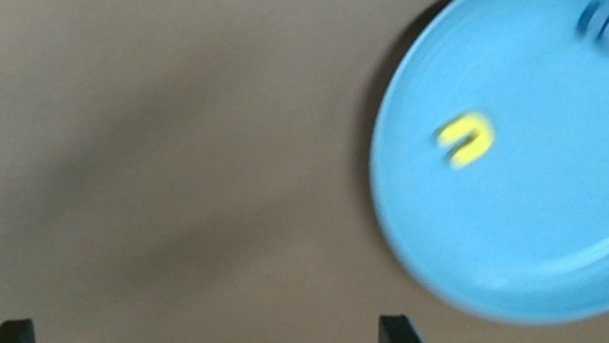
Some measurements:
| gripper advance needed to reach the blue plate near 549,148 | 0.156 meters. |
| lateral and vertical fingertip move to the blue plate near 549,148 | Right: 0.178 meters / up: 0.023 meters. |
